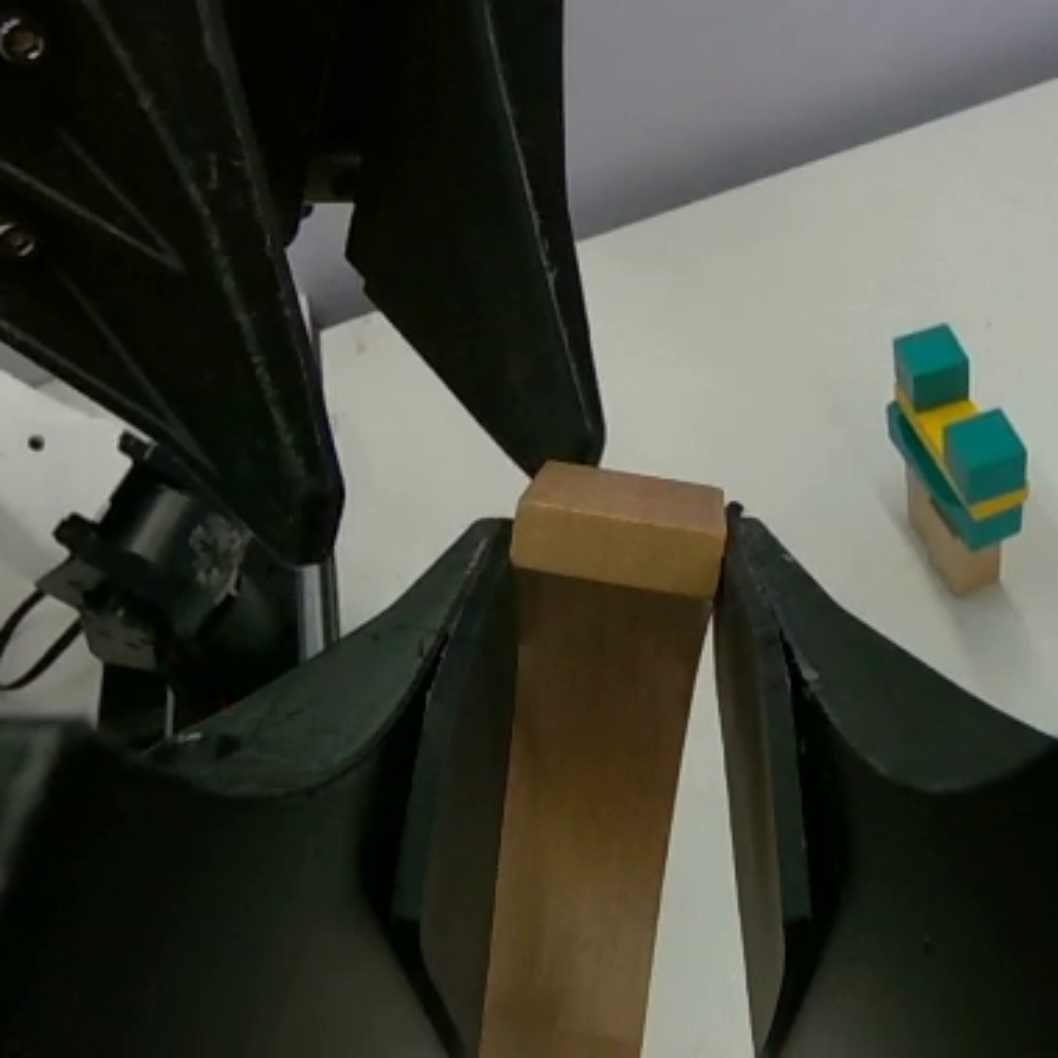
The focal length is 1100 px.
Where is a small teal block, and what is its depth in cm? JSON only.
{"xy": [931, 354], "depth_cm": 46.7}
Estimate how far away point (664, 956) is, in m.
0.422
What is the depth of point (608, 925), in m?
0.151
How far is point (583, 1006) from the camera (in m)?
0.151
